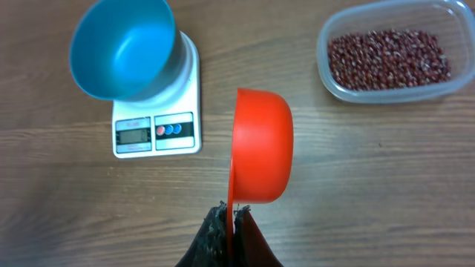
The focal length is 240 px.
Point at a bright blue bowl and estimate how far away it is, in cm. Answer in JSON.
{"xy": [126, 52], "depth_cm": 39.8}
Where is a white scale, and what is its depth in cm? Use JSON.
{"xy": [156, 122], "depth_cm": 38.3}
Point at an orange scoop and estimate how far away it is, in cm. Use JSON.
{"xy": [263, 130], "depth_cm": 10.6}
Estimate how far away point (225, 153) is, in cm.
36.7
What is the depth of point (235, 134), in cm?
10.4
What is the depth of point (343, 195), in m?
0.32
